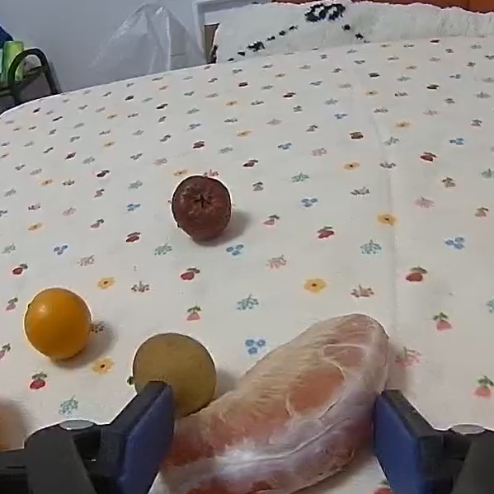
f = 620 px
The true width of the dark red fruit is 3cm.
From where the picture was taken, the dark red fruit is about 25cm away.
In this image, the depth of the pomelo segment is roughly 13cm.
